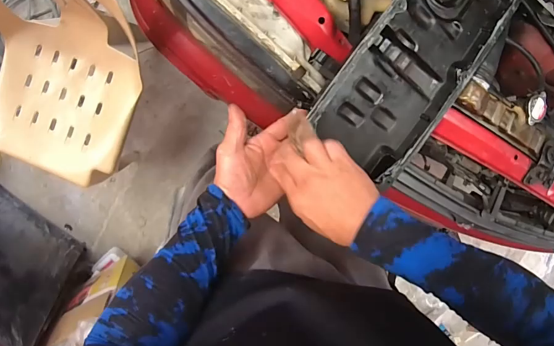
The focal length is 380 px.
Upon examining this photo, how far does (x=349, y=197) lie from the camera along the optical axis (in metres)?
0.38

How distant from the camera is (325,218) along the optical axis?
15.52 inches

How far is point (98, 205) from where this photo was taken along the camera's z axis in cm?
122.7

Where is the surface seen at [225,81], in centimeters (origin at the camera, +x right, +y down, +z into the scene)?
(-8.7, -15.2, 61.8)

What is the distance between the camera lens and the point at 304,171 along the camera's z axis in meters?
0.41

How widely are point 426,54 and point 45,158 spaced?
0.82 m

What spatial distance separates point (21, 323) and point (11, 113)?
0.52m

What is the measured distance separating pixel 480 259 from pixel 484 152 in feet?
0.98

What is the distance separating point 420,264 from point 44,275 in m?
1.07

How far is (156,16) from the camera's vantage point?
1.899ft

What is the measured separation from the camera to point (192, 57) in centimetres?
61.8

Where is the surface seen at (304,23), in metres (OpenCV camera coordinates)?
(0.035, -0.197, 0.474)

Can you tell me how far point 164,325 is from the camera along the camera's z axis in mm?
365

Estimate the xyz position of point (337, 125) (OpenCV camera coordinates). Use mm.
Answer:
(79, -61, 488)

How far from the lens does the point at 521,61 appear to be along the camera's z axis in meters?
0.64

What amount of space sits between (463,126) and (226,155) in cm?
37.4

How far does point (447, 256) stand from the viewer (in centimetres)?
34.8
